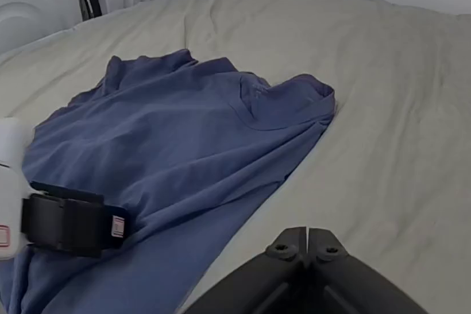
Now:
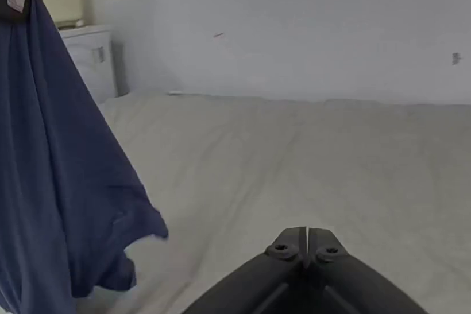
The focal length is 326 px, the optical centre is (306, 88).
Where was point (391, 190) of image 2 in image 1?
out of view
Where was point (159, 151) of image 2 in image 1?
[276, 40]
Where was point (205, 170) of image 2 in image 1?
[344, 67]
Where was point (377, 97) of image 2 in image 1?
out of view
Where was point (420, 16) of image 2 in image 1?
out of view
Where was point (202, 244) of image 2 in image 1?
[362, 168]
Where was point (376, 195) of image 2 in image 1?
out of view
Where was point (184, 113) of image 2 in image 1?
[299, 4]
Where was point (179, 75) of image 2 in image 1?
out of view
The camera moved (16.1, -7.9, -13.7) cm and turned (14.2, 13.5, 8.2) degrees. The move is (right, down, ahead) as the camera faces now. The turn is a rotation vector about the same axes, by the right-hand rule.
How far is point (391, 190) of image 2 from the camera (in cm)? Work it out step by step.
In image 1: out of view, so can't triangulate
Depth ~ 59.2 cm
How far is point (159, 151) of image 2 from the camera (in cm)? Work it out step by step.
In image 1: (276, 40)
Lens distortion: too large to triangulate
Depth ~ 78.1 cm
